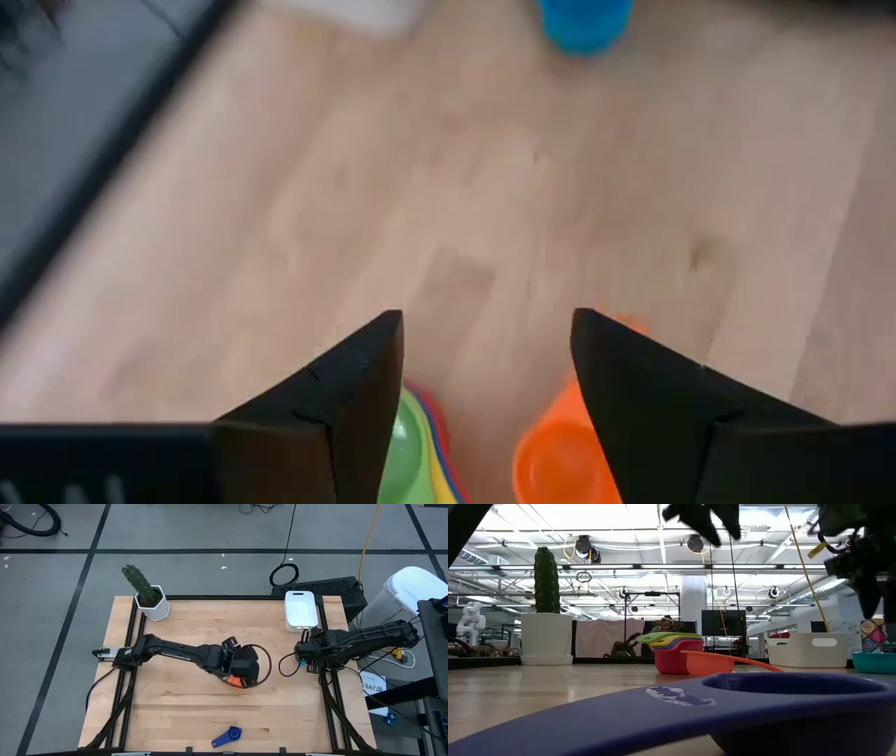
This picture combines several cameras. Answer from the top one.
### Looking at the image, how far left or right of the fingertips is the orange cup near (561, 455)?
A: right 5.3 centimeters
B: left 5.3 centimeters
A

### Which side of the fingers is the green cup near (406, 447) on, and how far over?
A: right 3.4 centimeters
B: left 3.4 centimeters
B

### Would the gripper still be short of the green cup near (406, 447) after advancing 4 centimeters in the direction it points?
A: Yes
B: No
A

